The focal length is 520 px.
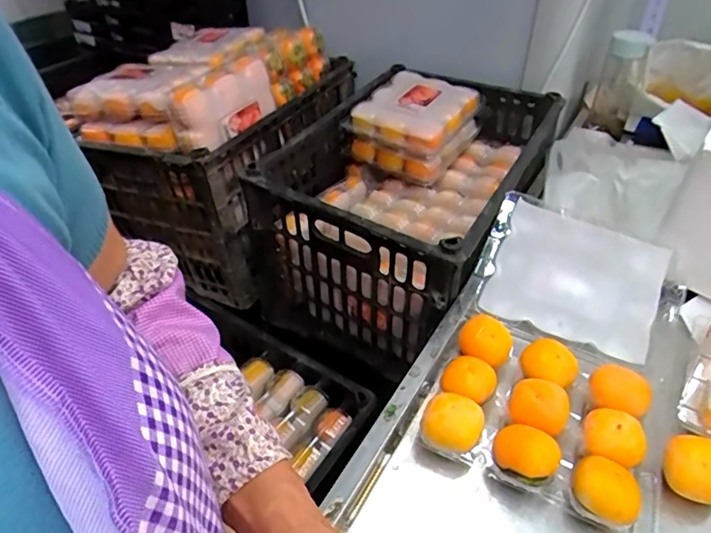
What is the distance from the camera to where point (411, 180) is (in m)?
0.874

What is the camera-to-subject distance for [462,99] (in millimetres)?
891

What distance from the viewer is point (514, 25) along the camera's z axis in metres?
0.899

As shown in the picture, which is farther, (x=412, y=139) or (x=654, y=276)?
(x=412, y=139)

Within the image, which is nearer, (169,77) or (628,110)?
(169,77)

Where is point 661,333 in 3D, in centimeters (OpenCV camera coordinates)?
(32.5, 7.2, 54.7)

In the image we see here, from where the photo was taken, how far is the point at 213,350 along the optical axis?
36.8 centimetres

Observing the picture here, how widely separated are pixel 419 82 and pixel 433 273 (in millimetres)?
445

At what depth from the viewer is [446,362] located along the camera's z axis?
0.538 meters

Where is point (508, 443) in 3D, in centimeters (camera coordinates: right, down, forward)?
(13.5, 15.6, 45.4)

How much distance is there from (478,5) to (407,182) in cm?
35.4

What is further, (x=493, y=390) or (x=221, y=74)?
(x=221, y=74)

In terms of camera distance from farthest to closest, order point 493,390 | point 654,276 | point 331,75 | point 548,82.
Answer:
point 331,75 → point 548,82 → point 654,276 → point 493,390

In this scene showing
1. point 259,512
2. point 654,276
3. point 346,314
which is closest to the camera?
point 259,512

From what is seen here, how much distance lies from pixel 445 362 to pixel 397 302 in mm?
168

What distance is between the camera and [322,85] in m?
1.023

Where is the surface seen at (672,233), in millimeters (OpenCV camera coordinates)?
(462, -48, 752)

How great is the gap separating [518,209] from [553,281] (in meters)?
0.102

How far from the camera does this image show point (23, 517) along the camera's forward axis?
0.514ft

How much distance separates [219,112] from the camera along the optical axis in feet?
2.590

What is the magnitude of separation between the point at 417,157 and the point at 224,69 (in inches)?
13.21

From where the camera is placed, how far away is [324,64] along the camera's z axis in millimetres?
1057

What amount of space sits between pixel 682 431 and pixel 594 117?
2.499 feet
